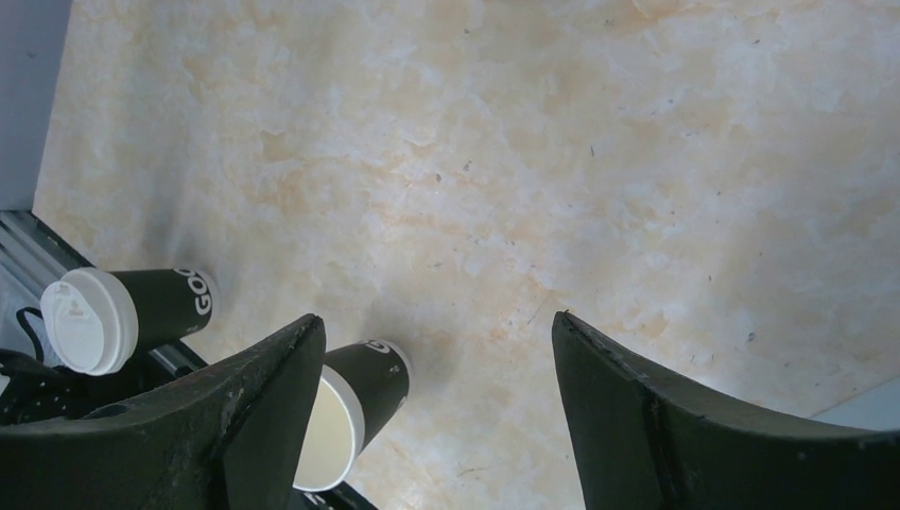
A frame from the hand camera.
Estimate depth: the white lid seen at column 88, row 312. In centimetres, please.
35.7 centimetres
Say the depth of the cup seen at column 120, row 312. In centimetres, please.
36.4 centimetres
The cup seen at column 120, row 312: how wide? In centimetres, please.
7.4 centimetres
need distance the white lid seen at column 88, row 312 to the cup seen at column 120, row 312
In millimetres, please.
22 millimetres
